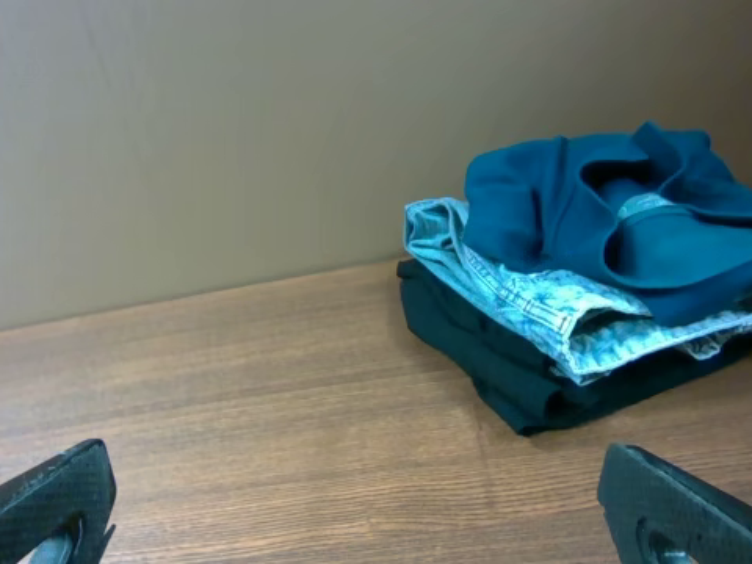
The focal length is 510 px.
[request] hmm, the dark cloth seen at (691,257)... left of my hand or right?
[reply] right
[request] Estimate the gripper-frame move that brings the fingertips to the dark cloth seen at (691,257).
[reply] 19.6 centimeters to the right, then 4.4 centimeters down, then 21.5 centimeters forward
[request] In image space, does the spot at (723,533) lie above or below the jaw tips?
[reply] below
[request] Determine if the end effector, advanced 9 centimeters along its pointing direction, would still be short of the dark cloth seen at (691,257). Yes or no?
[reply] yes
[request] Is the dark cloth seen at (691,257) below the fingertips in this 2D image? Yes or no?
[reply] no
